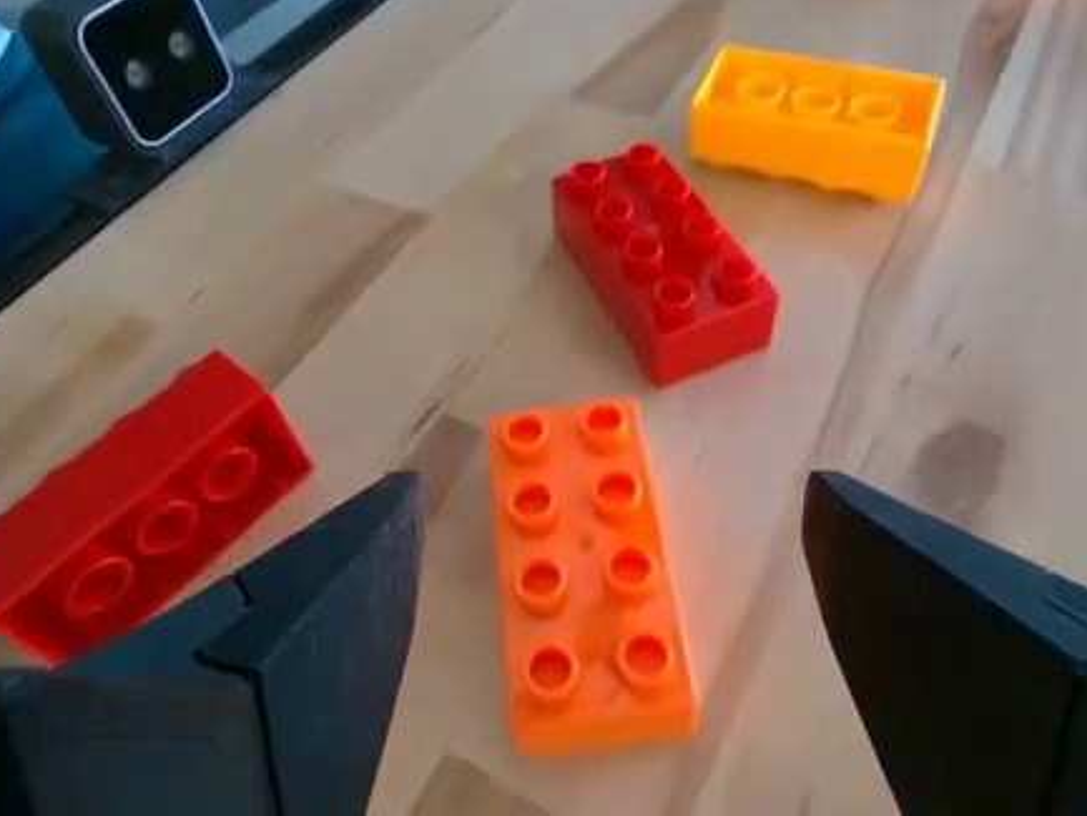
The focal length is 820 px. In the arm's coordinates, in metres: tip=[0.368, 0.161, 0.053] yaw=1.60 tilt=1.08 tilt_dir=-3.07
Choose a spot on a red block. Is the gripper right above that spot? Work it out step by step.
Red block: at (74, 566)
Spot straight below the gripper: (626, 635)
Error right in the picture ≈ -0.103 m
Error up in the picture ≈ 0.013 m
Picture right, in the arm's axes = (cos(yaw), sin(yaw)) = (cos(1.60), sin(1.60)) = (-0.029, 1.000)
Picture up, in the arm's axes = (-sin(yaw), cos(yaw)) = (-1.000, -0.029)
Move = error right · picture right + error up · picture up = -0.103 · (-0.029, 1.000) + 0.013 · (-1.000, -0.029) = (-0.010, -0.103) m
Target = tip + move = (0.368, 0.161) + (-0.010, -0.103) = (0.358, 0.058) m
Distance to move = √((-0.010)² + (-0.103)²) = 0.103 m
Lined up (within 0.02 m)? 0.103 ≥ 0.02, so no
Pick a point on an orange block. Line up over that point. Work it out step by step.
Orange block: at (598, 664)
Spot straight below the gripper: (626, 635)
Error right in the picture ≈ -0.005 m
Error up in the picture ≈ -0.004 m
Picture right, in the arm's axes = (cos(yaw), sin(yaw)) = (cos(1.60), sin(1.60)) = (-0.029, 1.000)
Picture up, in the arm's axes = (-sin(yaw), cos(yaw)) = (-1.000, -0.029)
Move = error right · picture right + error up · picture up = -0.005 · (-0.029, 1.000) + (-0.004) · (-1.000, -0.029) = (0.004, -0.005) m
Target = tip + move = (0.368, 0.161) + (0.004, -0.005) = (0.372, 0.156) m
Distance to move = √(0.004² + (-0.005)²) = 0.006 m
Lined up before moving (within 0.02 m)? 0.006 < 0.02, so yes
